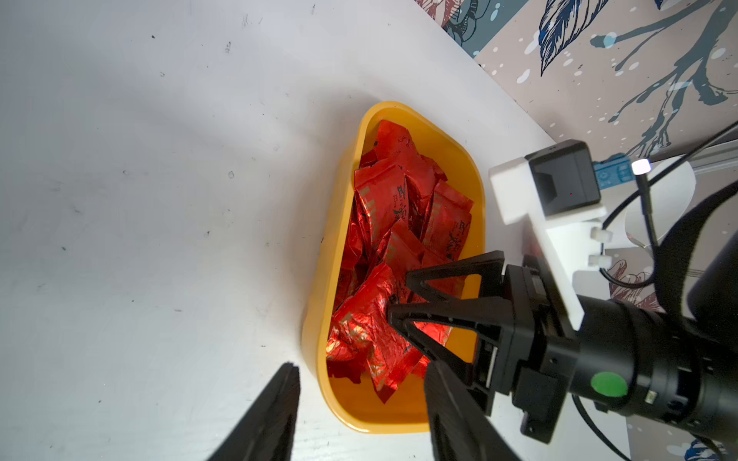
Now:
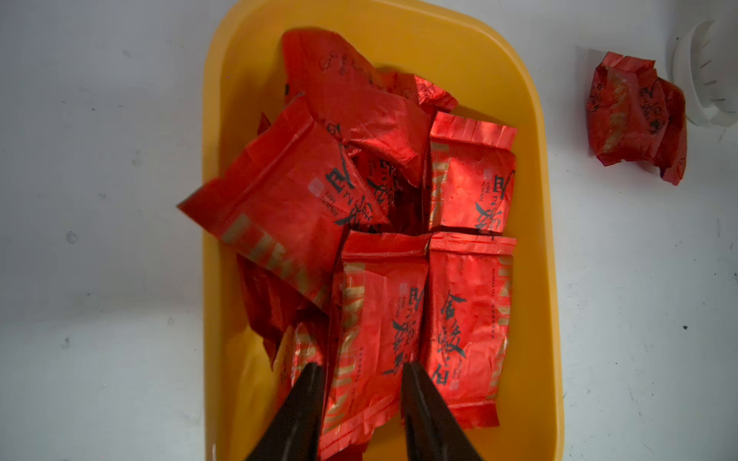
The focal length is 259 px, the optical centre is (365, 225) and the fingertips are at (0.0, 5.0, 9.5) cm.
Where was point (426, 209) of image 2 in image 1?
[425, 227]
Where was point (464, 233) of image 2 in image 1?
[441, 249]
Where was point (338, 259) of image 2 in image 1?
[388, 230]
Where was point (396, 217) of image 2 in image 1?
[411, 226]
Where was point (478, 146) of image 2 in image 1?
[454, 203]
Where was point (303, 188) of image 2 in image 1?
[389, 188]
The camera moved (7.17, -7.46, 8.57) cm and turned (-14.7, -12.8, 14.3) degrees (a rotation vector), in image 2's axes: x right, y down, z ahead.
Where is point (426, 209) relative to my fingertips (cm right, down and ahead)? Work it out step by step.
Match in image 1: (425, 227)
Lens distortion: small
Corrected for the turn = (425, 227) rotated by (14.7, 12.8, -14.3) degrees = (484, 132)
Shift in y = 132 - 209 = -77 px
Pixels from centre = 132 - 225 = -93 px
Depth = (focal length × move down - pixels from centre × move ahead) / shift = (259 × (-7.46) - (-93) × 8.57) / (-77) = (-1932.14 - (-797.01)) / (-77) = -1135.13 / (-77) = 14.7 cm
Right of the camera = (x - centre x) × depth / focal length = (426 - 365) × 14.7 / 259 = 3.5 cm
Down from the camera = (y - centre y) × depth / focal length = (209 - 225) × 14.7 / 259 = -0.9 cm
From the fingertips = (right, down, depth) - fingertips = (3.5, -0.9, 14.7) - (0.0, 5.0, 9.5) = (3.5, -5.9, 5.2) cm
If I closed now, would that point be between the fingertips? no
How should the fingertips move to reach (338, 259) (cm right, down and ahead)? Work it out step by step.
Match in image 1: (388, 230)
Lens distortion: small
Corrected for the turn = (388, 230) rotated by (14.7, 12.8, -14.3) degrees = (442, 147)
Shift in y = 147 - 259 = -112 px
Pixels from centre = 147 - 225 = -78 px
Depth = (focal length × move down - pixels from centre × move ahead) / shift = (259 × (-7.46) - (-78) × 8.57) / (-112) = (-1932.14 - (-668.46)) / (-112) = -1263.68 / (-112) = 11.3 cm
Right of the camera = (x - centre x) × depth / focal length = (338 - 365) × 11.3 / 259 = -1.2 cm
Down from the camera = (y - centre y) × depth / focal length = (259 - 225) × 11.3 / 259 = 1.5 cm
From the fingertips = (right, down, depth) - fingertips = (-1.2, 1.5, 11.3) - (0.0, 5.0, 9.5) = (-1.2, -3.5, 1.8) cm
If I closed now, would that point be between the fingertips? no
